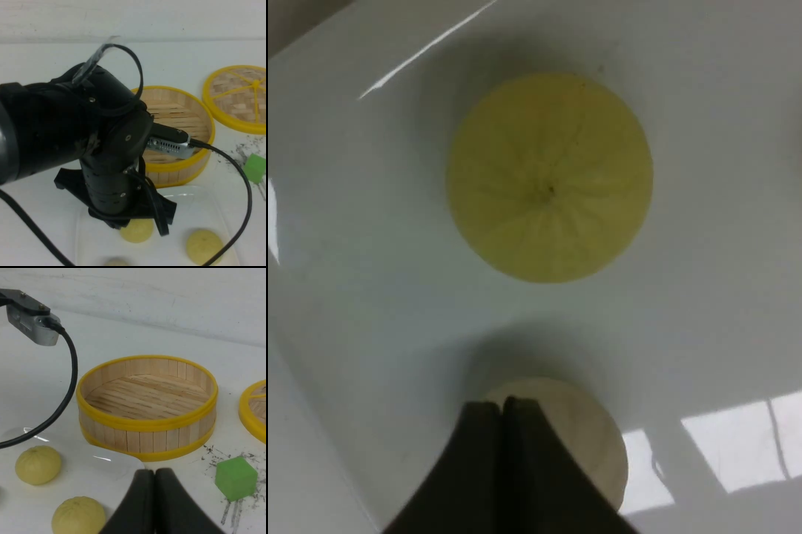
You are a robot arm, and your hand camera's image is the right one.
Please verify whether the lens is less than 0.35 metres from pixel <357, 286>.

yes

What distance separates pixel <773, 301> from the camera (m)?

~0.218 metres

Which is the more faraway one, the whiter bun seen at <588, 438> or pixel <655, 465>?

pixel <655, 465>

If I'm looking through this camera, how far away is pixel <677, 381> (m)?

~0.222 metres

